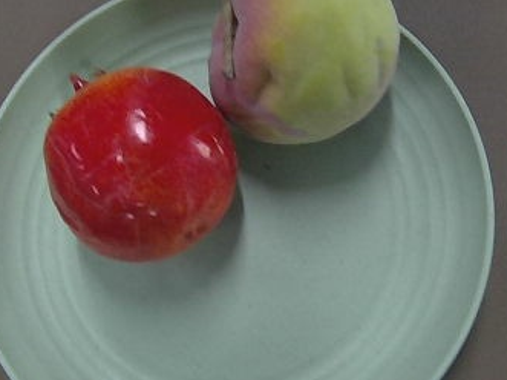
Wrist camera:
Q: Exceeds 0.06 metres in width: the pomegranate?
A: yep
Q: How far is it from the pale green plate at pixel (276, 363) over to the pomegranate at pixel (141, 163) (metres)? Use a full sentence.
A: Going straight from the pale green plate to the pomegranate covers 0.111 metres.
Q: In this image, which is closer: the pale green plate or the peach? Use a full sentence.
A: Measured from the camera, the closer of the pale green plate and the peach is the peach.
